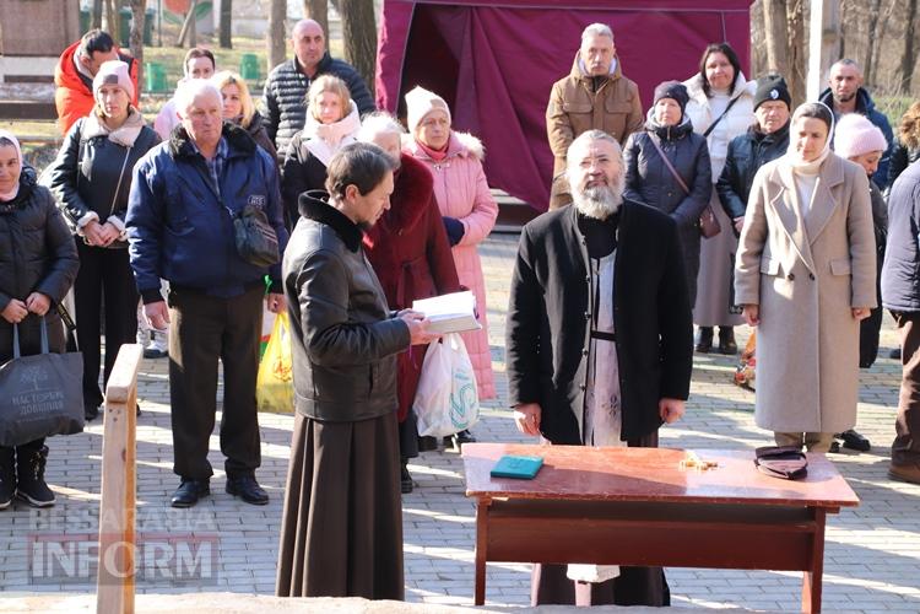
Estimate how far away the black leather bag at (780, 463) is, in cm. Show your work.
Edges: (753, 460), (808, 464)
Actual size ≈ 18.4 cm
Apparent size = √((808 − 753)² + (464 − 460)²) = 55 px
Focal length ≈ 1380 px
Depth = focal length × actual size ÷ apparent size = 1380 × 18.4 ÷ 55 = 461.7 cm
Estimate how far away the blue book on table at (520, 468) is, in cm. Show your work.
Edges: (493, 465), (540, 469)
Actual size ≈ 15.5 cm
Apparent size = √((540 − 493)² + (469 − 465)²) = 47 px
Depth = focal length × actual size ÷ apparent size = 1380 × 15.5 ÷ 47 = 455.1 cm
